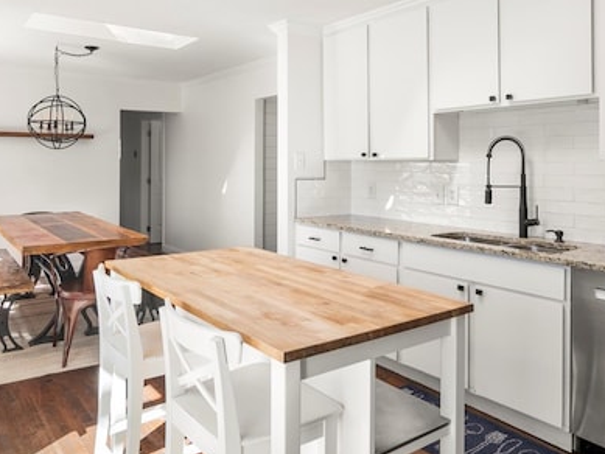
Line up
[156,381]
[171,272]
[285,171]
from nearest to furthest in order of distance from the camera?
[171,272]
[156,381]
[285,171]

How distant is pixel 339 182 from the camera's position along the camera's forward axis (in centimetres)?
437

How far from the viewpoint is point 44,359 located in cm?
368

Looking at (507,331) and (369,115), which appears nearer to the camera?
(507,331)

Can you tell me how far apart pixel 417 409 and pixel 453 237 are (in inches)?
65.4

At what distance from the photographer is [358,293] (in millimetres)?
1933

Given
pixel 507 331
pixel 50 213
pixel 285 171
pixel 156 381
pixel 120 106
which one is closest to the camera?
pixel 507 331

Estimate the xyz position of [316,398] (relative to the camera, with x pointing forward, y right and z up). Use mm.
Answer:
(1682, 41, -511)

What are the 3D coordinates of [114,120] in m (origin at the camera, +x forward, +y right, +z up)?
(6.61, -2.30, 1.31)

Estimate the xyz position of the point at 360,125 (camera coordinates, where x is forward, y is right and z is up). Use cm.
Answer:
(393, 41, 74)

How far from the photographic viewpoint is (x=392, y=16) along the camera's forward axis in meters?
3.61

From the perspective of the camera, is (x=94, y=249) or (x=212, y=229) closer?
(x=94, y=249)

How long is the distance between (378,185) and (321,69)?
100 centimetres

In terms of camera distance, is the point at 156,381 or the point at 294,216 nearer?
the point at 156,381

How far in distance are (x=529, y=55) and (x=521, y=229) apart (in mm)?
947

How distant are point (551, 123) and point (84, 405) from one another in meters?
2.99

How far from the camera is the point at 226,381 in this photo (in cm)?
143

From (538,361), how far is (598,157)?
3.63 feet

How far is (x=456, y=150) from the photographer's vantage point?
142 inches

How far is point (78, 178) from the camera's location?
6445 mm

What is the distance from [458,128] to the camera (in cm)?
358

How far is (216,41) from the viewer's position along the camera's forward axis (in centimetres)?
468

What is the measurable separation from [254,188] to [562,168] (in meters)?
3.50
